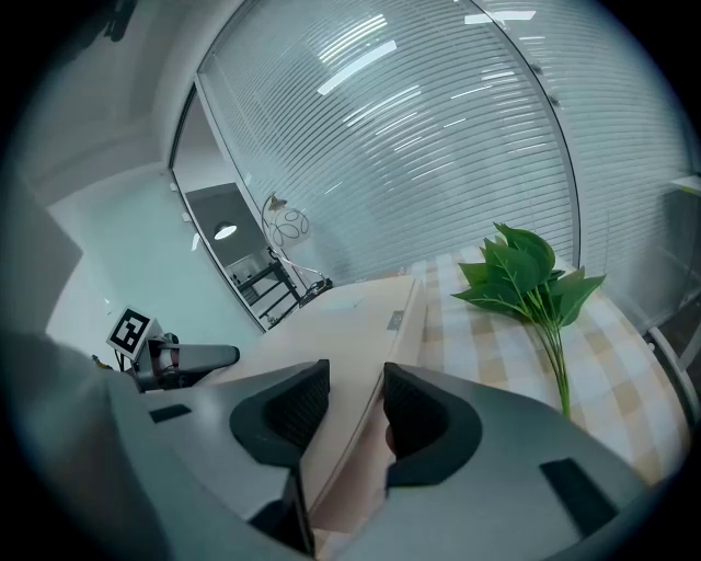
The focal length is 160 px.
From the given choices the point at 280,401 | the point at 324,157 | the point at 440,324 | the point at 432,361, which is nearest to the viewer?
the point at 280,401

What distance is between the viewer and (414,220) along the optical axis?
477mm

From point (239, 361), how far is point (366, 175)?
553mm

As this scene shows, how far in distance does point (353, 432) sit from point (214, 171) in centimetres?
240.4

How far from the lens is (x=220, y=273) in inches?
50.24

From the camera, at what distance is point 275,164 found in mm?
554

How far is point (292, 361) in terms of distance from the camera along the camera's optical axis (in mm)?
136

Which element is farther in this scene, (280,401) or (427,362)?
(427,362)

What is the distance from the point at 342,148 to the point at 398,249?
38.0cm

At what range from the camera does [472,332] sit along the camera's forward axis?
19.4 cm

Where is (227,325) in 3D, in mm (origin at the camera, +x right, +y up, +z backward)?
(-1117, -425, -1265)

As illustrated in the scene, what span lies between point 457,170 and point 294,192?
0.56 metres

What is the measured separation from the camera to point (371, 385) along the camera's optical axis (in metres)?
0.10

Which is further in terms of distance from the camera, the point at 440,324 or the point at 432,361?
the point at 440,324

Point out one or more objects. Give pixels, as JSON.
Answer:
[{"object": "green leafy sprig", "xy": [526, 275]}, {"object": "box", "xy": [367, 312]}]

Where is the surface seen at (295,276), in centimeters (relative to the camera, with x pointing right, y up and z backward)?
(-27.9, 1.2, -80.5)

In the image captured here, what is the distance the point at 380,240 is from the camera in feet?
1.80

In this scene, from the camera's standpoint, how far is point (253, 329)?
4.750 ft
